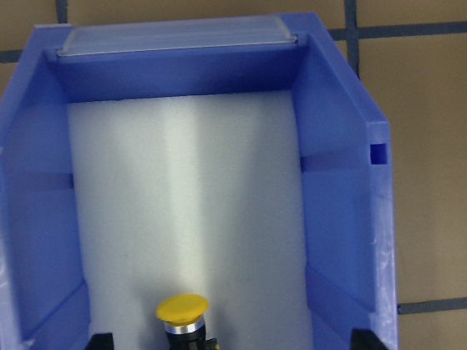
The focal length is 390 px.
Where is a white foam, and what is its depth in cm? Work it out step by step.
Location: (189, 191)
Edges: (83, 259), (303, 244)
Size in pixels = √((303 − 83)² + (259 − 244)²) = 221 px
True size ≈ 17.0 cm
Distance from the camera = focal length × true size ÷ size in pixels = 390 × 17.0 ÷ 221 = 30.0 cm
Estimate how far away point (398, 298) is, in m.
0.337
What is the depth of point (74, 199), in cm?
29.3
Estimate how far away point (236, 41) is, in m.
0.257
